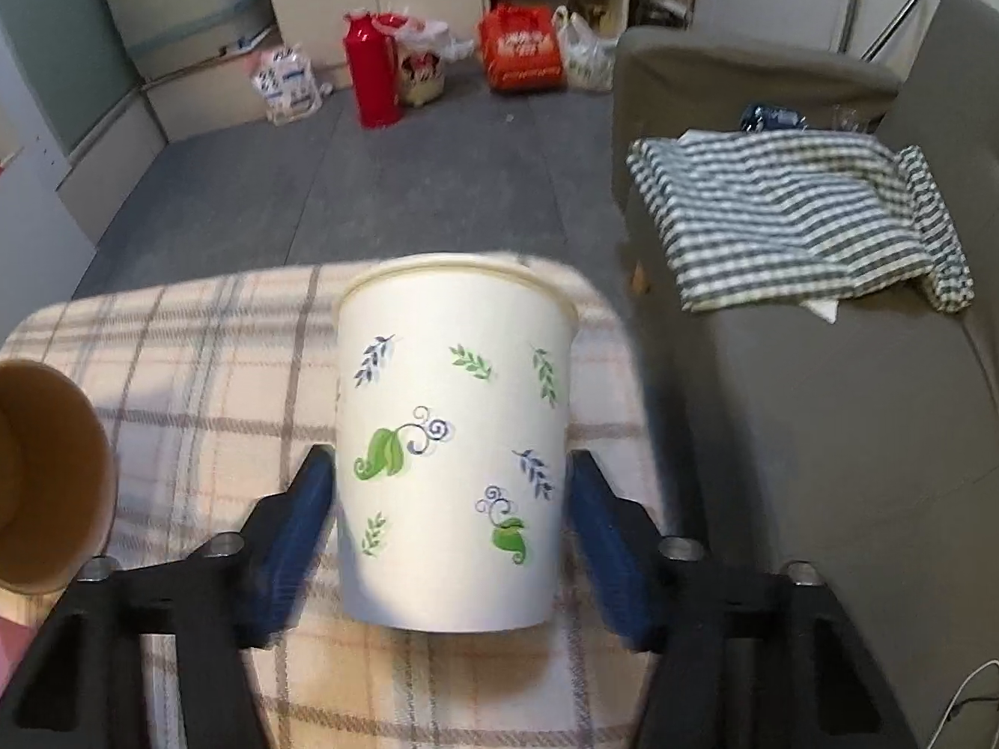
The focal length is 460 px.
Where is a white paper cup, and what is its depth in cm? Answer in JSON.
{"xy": [452, 449], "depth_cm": 9.1}
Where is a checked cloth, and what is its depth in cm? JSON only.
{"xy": [789, 209], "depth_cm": 44.3}
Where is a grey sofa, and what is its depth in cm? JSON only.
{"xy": [827, 434], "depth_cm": 32.4}
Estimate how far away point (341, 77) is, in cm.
142.6
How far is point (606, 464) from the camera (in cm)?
14.3
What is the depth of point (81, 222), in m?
1.070
